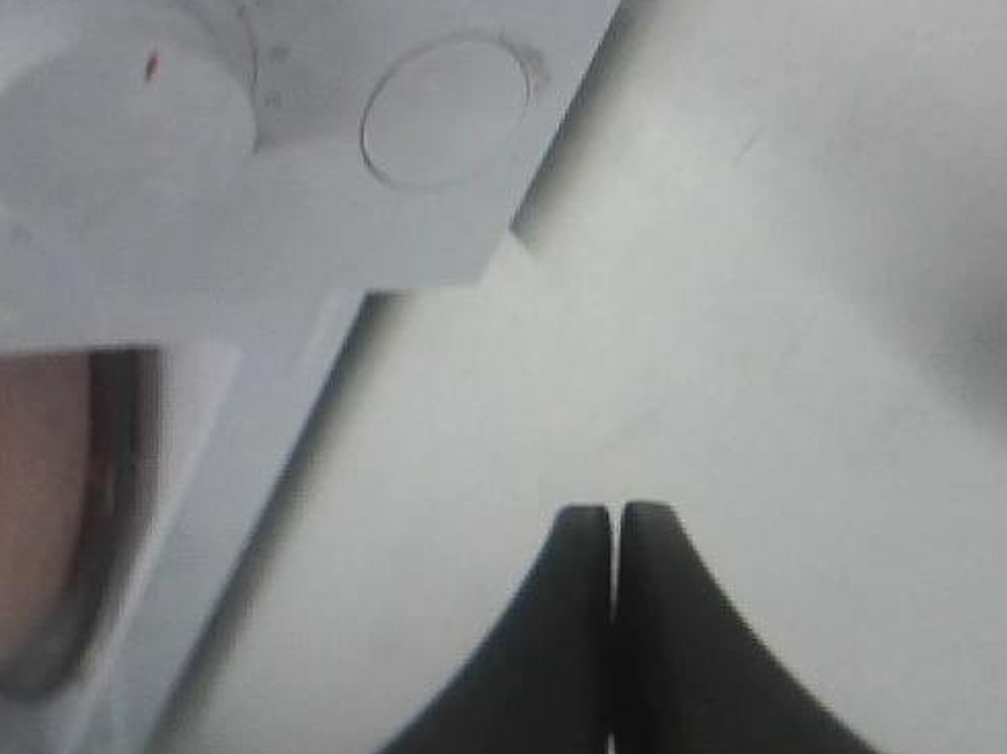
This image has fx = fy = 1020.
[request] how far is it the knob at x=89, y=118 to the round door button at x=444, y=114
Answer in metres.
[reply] 0.069
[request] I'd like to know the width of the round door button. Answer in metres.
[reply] 0.034
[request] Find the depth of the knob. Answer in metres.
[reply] 0.136
